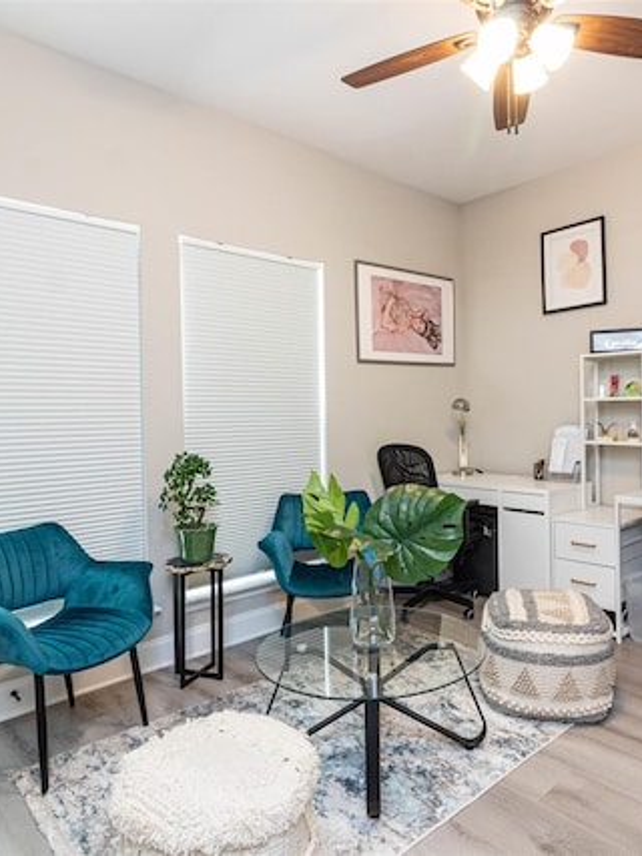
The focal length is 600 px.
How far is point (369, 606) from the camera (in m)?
2.127
